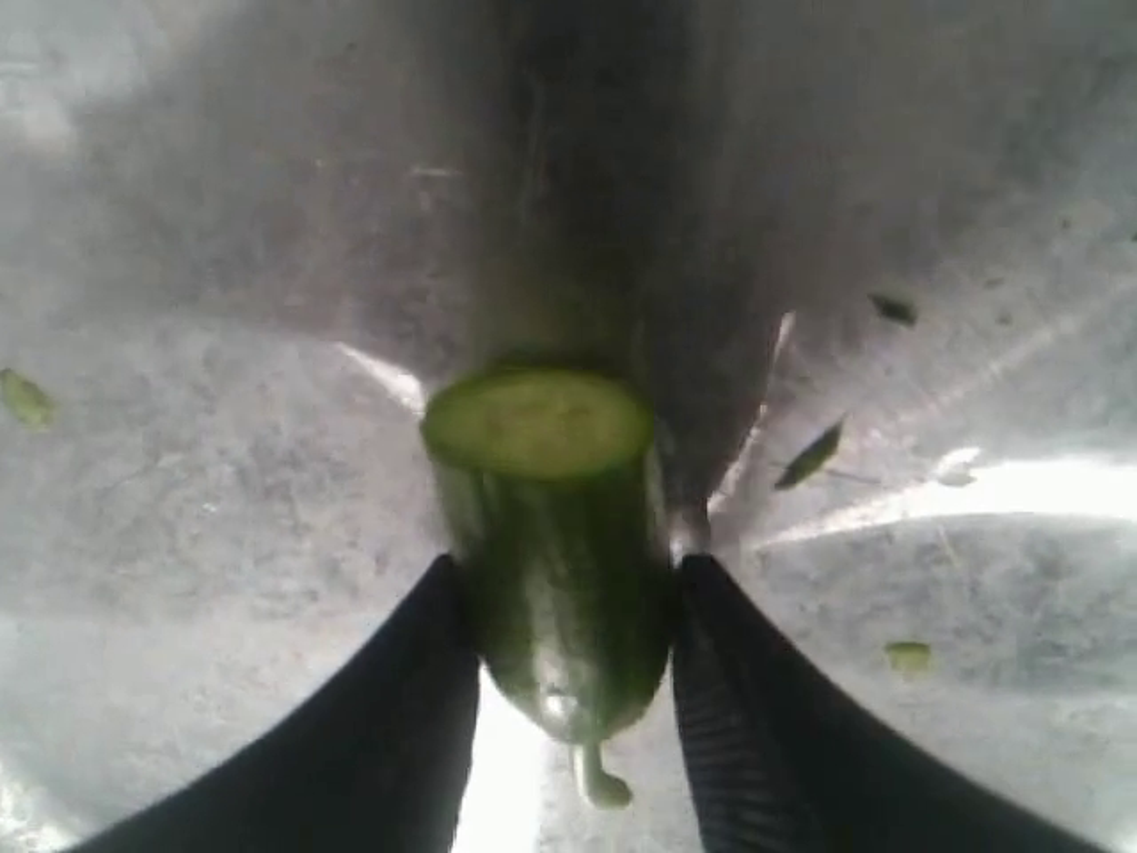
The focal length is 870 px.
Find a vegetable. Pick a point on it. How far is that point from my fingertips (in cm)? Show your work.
Where the fingertips would meet: pixel (577, 619), depth ≈ 12.0 cm
Vegetable: pixel (542, 516), depth ≈ 9.4 cm
Forward = object depth - fingertip depth = 9.4 - 12.0 = -2.6 cm
Right of the fingertips ≈ -0.4 cm
Down from the fingertips ≈ -1.8 cm
Distance = sqrt(forward^2 + right^2 + down^2) = sqrt((-2.6)^2 + (-0.4)^2 + (-1.8)^2) = 3.2 cm
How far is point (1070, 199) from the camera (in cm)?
9.3
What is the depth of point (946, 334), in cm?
10.1
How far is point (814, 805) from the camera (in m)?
0.064
